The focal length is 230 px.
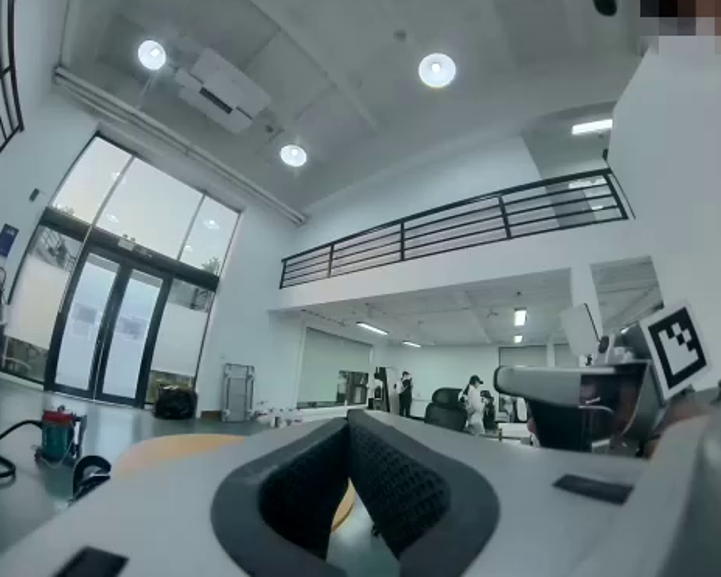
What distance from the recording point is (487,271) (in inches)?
94.27

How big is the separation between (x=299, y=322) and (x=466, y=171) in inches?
173.12

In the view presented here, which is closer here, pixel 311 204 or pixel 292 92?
pixel 292 92

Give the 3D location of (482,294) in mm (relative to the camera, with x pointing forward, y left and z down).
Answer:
(3267, -1799, 81)

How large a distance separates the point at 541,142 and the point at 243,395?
6.680 metres

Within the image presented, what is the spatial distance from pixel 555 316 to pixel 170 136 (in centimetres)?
750.6

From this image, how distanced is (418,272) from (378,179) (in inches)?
87.45

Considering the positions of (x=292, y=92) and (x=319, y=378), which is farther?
(x=319, y=378)

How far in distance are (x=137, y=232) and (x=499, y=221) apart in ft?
17.463

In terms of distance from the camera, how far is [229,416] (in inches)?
132.97

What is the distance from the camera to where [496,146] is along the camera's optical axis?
119.06 inches

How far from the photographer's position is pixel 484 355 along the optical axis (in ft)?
19.538

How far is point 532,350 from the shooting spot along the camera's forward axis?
5.571 m

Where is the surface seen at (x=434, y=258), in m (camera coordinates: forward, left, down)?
(2.824, -0.907, -0.366)

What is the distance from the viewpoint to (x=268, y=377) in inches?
168.70

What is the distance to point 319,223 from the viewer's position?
15.943 feet

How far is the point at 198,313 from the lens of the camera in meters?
3.635

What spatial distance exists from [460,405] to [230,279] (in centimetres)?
414.4

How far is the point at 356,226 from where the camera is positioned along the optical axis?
162.49 inches

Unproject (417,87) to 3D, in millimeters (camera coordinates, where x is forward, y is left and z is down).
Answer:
(3282, -1002, -3413)

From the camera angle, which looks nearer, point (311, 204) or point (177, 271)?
point (177, 271)
